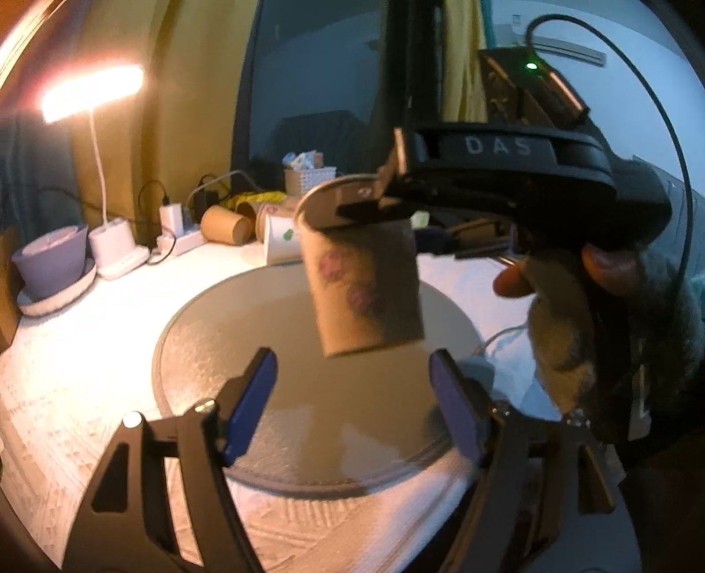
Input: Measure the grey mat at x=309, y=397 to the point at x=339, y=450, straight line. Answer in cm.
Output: 4.7 cm.
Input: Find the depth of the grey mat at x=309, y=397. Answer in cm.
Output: 17.6 cm.
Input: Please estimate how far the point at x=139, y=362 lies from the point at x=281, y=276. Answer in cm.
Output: 20.5 cm.
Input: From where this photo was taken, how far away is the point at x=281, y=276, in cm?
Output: 33.9 cm.
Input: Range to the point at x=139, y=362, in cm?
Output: 17.9 cm.
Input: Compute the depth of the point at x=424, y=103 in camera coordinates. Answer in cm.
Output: 99.5 cm.
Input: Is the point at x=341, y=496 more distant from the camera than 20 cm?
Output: No.
